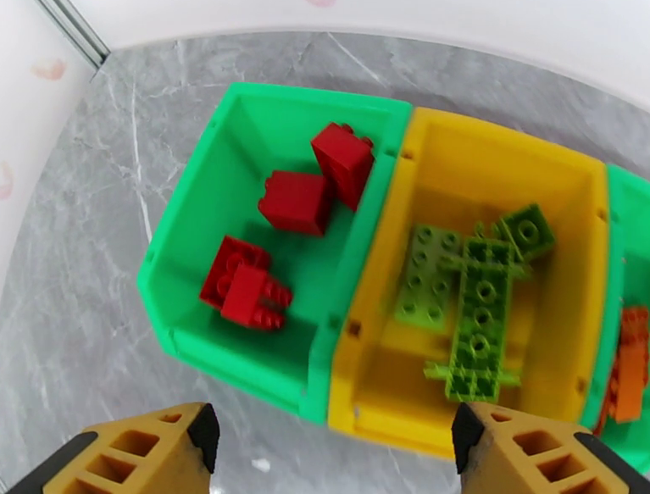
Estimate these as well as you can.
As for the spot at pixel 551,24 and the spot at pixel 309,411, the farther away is the spot at pixel 551,24.
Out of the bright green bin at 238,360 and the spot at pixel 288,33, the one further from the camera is the spot at pixel 288,33.
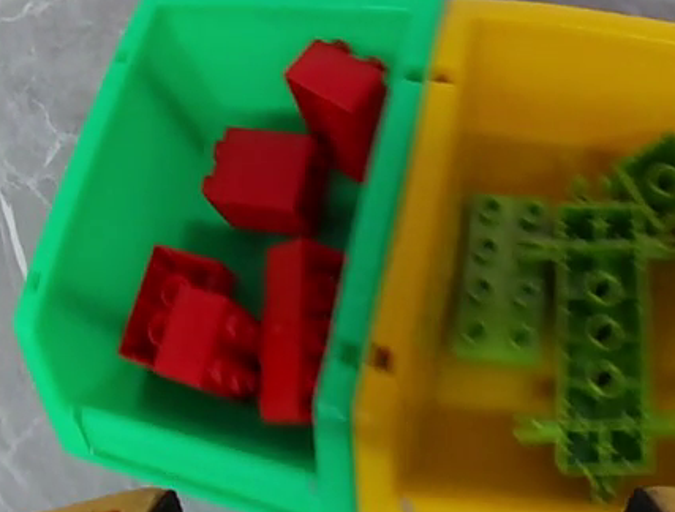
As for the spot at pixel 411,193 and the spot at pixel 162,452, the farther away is the spot at pixel 162,452.
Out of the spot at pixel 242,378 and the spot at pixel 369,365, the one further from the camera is the spot at pixel 242,378.
